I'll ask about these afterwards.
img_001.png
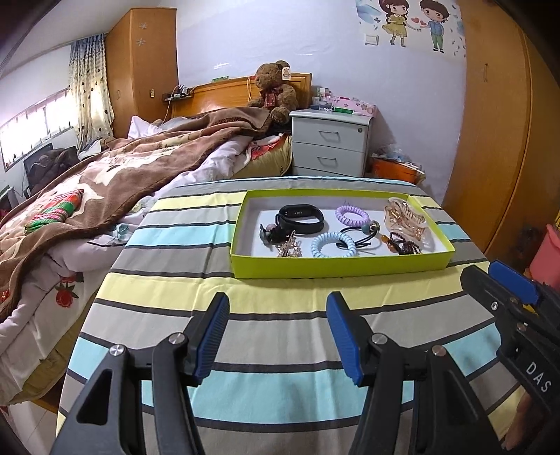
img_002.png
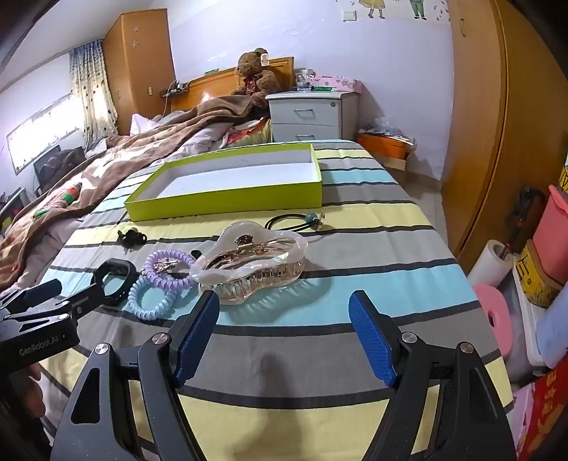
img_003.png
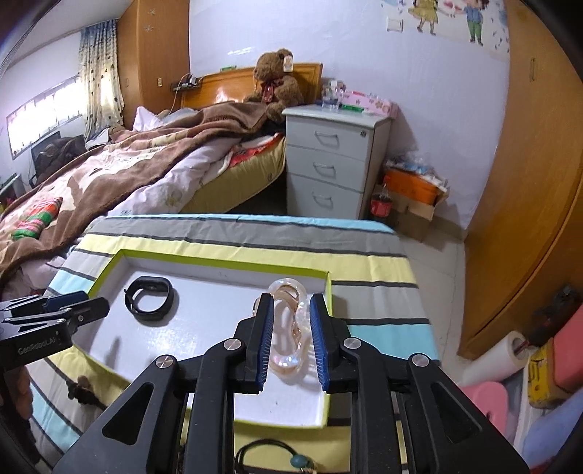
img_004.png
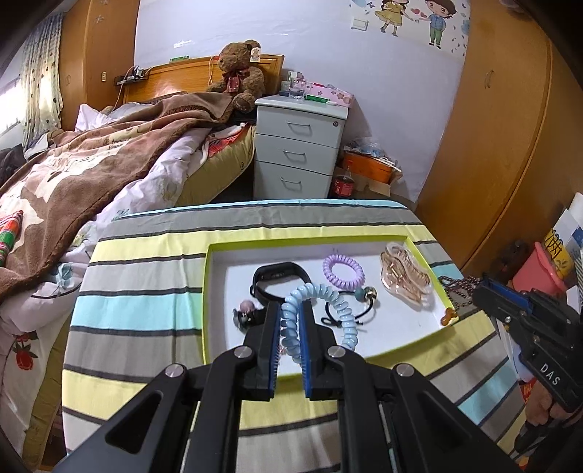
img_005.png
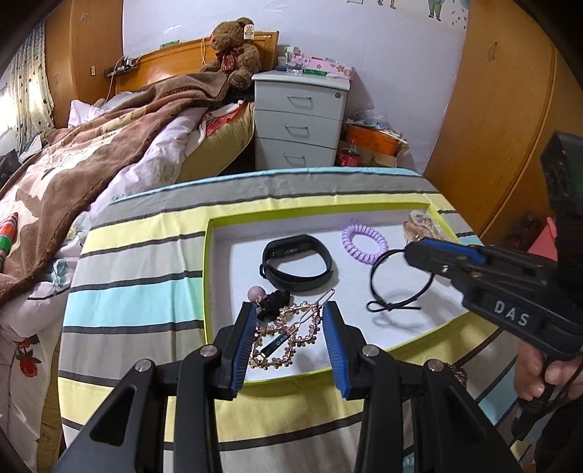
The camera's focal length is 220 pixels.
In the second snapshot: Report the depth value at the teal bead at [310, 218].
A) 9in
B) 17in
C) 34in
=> A
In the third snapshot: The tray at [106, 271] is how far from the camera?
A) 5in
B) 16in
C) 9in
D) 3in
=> C
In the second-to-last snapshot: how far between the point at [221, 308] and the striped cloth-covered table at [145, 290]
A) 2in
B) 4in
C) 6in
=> B
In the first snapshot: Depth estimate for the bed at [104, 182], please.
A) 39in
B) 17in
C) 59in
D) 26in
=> D
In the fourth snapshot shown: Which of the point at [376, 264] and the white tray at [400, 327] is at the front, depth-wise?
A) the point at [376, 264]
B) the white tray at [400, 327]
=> B
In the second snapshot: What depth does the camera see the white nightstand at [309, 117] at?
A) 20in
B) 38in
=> B
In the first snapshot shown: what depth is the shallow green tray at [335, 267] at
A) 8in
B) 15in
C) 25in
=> A
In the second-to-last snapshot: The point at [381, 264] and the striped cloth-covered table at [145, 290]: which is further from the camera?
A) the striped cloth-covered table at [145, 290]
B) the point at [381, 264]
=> B
